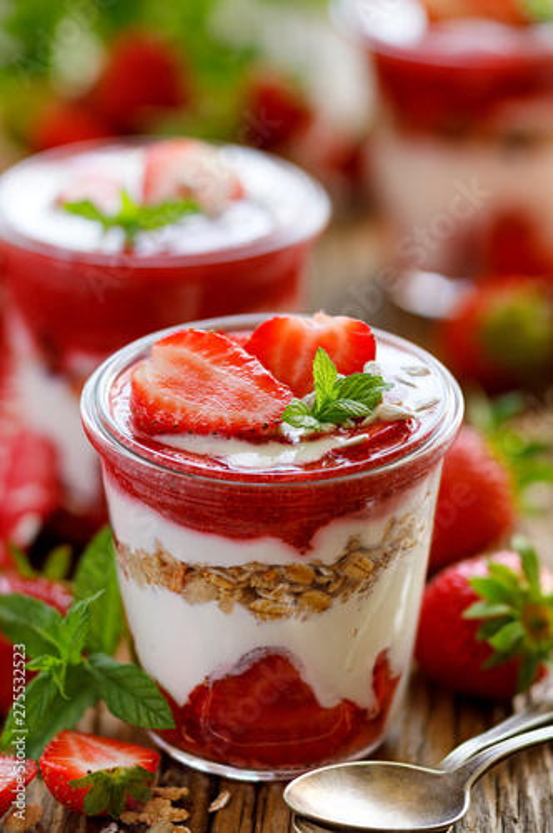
the dessert in small glass at <272, 527> depth from viewpoint:
0.36 metres
lens-to-green mint sprig at <134, 214> distance:
0.47 metres
depth reading for the whole strawberry at <472, 500>:
0.47 metres
